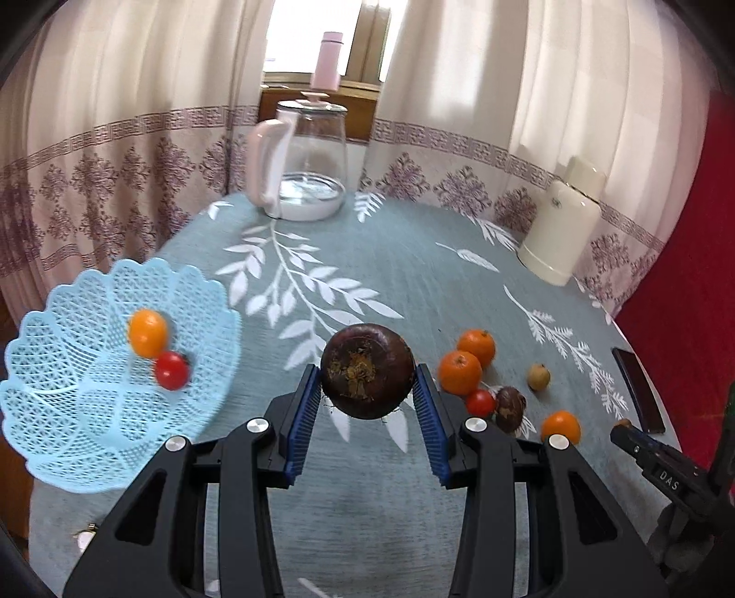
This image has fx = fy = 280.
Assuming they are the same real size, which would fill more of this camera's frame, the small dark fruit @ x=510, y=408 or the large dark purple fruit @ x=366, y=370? The large dark purple fruit.
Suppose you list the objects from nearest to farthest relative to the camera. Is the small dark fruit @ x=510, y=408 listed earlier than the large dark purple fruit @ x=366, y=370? No.
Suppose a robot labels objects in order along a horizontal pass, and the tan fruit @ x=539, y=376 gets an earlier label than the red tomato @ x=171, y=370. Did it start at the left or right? Right.
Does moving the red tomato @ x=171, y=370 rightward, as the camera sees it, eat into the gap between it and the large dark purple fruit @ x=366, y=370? Yes.
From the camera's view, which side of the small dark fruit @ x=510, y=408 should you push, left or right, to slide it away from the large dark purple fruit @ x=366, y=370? Left.
